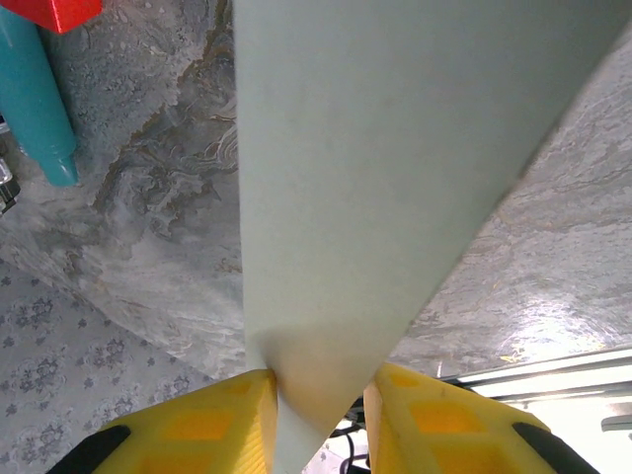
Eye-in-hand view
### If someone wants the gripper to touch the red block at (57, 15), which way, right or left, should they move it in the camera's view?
left

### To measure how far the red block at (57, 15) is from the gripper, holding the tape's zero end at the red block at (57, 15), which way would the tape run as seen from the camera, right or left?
right

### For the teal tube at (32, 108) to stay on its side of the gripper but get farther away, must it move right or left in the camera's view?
left

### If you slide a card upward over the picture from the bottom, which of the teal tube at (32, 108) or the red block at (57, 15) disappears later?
the red block

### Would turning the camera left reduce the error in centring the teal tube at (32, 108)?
yes

